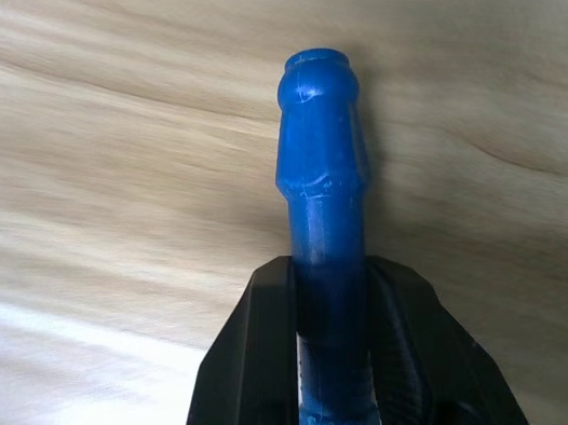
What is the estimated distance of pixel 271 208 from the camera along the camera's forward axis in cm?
11.5

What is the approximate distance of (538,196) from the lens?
0.11 meters

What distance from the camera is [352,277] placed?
8.8cm

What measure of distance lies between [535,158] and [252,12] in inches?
3.45

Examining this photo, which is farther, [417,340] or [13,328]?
[13,328]

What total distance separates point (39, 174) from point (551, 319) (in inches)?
5.77

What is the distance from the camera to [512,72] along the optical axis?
11.5cm

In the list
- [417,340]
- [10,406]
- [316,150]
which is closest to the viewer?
[417,340]

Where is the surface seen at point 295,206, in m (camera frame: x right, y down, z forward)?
(0.002, -0.001, 0.092)

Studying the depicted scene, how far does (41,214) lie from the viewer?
0.12 metres

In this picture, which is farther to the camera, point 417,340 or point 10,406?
point 10,406

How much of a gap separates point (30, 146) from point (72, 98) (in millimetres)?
19

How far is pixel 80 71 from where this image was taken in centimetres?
12.9

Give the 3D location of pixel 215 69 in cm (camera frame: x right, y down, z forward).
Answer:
(-1.9, -4.1, 12.3)

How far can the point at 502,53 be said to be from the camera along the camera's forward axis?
11.5 cm

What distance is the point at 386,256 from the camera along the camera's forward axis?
0.11 metres

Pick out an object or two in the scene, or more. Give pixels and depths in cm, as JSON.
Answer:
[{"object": "blue-handled screwdriver", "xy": [321, 238], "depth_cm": 8.8}]

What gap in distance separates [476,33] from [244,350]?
0.343 feet
